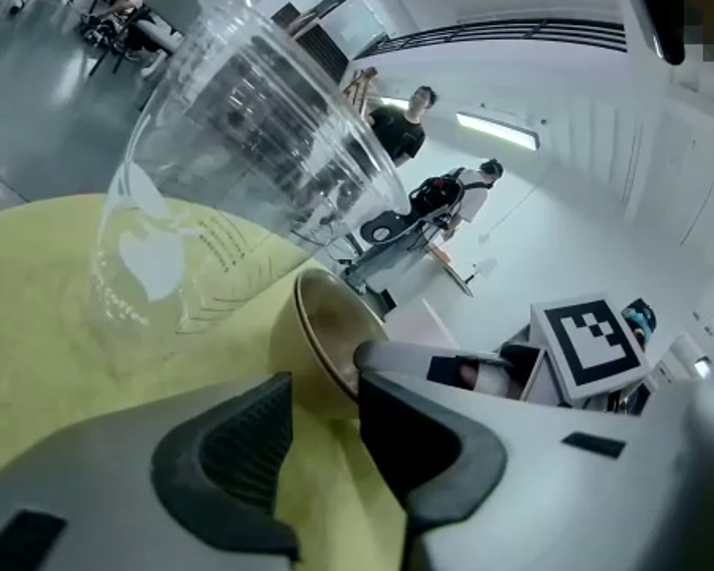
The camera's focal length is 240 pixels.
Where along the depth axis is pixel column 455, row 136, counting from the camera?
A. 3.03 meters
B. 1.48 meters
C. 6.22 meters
A
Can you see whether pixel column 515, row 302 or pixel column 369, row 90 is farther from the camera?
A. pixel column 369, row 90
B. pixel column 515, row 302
A
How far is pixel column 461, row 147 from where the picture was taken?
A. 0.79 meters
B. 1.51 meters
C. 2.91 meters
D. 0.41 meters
C
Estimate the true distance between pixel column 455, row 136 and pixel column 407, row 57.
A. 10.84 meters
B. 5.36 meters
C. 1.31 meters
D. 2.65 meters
C
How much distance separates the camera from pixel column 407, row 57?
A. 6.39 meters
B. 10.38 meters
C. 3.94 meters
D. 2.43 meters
D
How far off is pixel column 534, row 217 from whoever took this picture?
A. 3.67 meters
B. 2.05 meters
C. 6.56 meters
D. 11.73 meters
B
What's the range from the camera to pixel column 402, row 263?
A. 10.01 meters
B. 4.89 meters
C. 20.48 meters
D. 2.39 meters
D
